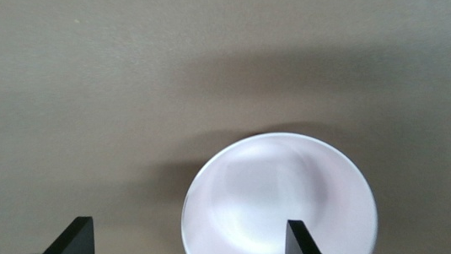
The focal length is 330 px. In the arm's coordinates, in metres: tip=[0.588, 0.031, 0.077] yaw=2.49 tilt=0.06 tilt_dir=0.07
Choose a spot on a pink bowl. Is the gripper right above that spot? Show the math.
Pink bowl: at (276, 216)
Where the gripper would land: (199, 196)
Gap right in the picture ~ 0.055 m
Gap up in the picture ~ -0.023 m
Picture right, in the arm's axes = (cos(yaw), sin(yaw)) = (cos(2.49), sin(2.49)) = (-0.795, 0.606)
Picture up, in the arm's axes = (-sin(yaw), cos(yaw)) = (-0.606, -0.795)
Move = gap right * picture right + gap up * picture up = 0.055 * (-0.795, 0.606) + (-0.023) * (-0.606, -0.795) = (-0.030, 0.052) m
New position = tip + move = (0.588, 0.031) + (-0.030, 0.052) = (0.558, 0.083) m
Length of the move = sqrt((-0.030)**2 + 0.052**2) = 0.060 m
Lined up (within 0.02 m)? 0.060 >= 0.02, so no
